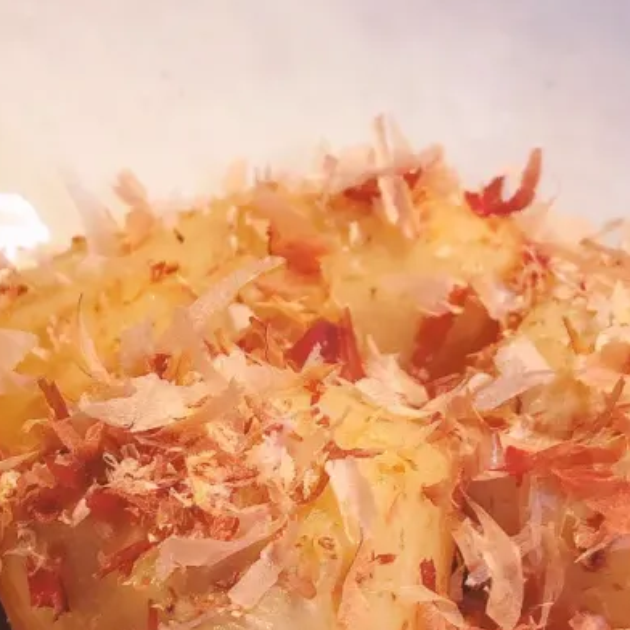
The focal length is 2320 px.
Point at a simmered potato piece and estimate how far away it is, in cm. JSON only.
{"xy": [272, 283], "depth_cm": 25.0}
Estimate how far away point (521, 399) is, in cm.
23.6
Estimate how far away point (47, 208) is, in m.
0.277
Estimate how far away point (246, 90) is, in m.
0.283
